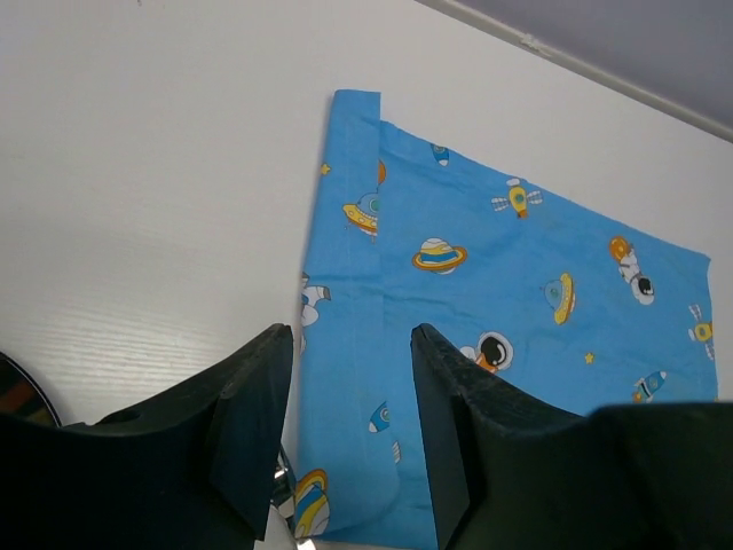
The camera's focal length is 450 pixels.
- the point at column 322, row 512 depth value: 295 millimeters
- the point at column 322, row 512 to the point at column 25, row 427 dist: 292 millimeters
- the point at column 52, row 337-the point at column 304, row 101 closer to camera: The point at column 52, row 337
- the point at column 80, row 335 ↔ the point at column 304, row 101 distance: 265 millimeters
